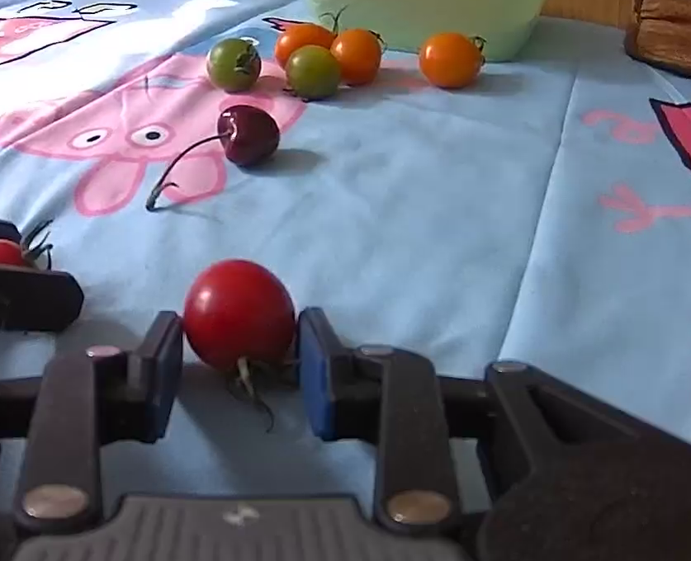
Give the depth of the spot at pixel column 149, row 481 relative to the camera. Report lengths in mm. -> about 137 mm
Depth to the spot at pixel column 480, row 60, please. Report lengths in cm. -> about 30.2 cm
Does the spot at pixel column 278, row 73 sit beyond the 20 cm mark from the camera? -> yes
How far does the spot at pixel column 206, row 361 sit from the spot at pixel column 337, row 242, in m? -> about 0.076 m
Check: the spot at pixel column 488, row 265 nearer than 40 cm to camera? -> yes
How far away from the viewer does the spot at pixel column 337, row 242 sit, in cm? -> about 20.8 cm
